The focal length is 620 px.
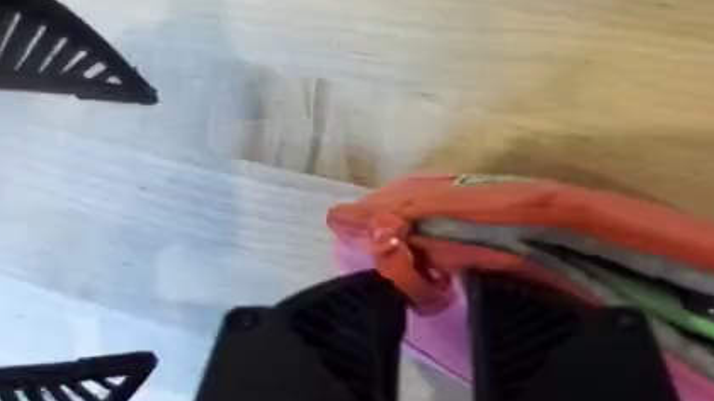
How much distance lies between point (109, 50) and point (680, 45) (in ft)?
0.729

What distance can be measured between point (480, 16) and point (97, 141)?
0.678ft

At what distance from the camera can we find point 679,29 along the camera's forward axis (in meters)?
0.250

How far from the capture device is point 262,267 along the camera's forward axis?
0.311 metres

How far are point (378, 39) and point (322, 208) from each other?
0.273ft

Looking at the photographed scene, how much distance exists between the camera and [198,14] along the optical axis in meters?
0.325

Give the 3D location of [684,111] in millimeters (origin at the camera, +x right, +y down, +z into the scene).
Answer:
(137, -38, 249)

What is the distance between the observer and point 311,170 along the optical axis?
303 millimetres

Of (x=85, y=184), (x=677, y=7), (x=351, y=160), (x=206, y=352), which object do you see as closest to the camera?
(x=677, y=7)

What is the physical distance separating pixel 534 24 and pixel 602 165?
6.9cm

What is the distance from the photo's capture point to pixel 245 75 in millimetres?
316

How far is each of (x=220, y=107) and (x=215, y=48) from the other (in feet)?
0.097

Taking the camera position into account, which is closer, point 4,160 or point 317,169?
point 317,169

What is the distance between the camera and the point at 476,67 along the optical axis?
0.913 feet

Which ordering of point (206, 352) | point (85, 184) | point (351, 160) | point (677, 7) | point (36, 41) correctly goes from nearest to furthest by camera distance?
point (36, 41) < point (677, 7) < point (351, 160) < point (206, 352) < point (85, 184)

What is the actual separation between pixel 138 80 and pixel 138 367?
0.339 ft

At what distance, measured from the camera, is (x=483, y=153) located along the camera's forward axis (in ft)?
0.906

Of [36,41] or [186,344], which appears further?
[186,344]

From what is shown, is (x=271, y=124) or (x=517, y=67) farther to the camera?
(x=271, y=124)

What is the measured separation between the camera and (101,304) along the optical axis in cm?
34.1

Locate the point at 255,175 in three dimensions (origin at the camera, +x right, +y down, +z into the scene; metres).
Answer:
(-0.049, -0.012, 0.313)

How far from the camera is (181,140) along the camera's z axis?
1.073ft

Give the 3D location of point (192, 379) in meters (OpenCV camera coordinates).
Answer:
(-0.082, 0.091, 0.324)
